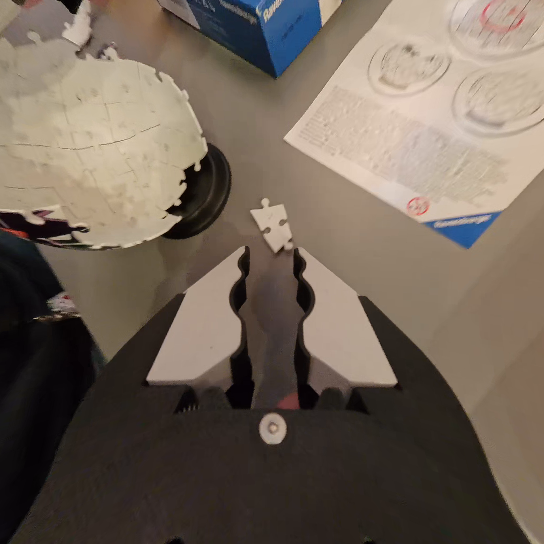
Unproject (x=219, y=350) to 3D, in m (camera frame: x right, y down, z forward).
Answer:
(-0.016, 0.024, 0.071)

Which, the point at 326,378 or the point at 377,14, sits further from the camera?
the point at 377,14

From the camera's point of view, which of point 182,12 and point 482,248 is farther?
point 182,12

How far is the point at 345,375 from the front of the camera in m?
0.064

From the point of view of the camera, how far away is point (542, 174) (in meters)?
0.130

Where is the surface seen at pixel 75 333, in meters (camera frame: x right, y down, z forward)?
(-0.194, 0.060, 0.225)

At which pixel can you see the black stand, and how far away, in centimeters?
(206, 191), 18.1 centimeters

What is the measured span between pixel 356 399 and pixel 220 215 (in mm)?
163

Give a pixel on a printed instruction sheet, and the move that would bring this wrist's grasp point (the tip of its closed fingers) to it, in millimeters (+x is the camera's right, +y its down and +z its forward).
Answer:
[412, 132], offset (94, -79, 1)

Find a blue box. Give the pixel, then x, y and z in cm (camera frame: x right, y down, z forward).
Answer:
(265,32), at (-0.5, -16.7, 15.9)

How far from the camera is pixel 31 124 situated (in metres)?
0.153

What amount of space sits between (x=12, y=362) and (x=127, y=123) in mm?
204

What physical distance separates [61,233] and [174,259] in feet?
0.291

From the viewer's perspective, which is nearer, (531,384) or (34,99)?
(531,384)

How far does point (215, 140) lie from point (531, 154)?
21.8 centimetres

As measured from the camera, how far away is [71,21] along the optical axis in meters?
0.300

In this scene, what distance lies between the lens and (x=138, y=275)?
0.202 meters

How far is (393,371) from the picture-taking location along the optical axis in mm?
66

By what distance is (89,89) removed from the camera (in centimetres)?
16.1

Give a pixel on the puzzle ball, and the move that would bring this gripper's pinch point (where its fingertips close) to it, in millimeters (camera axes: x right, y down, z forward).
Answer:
(88, 141), offset (-142, -86, 24)

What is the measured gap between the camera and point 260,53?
181 mm
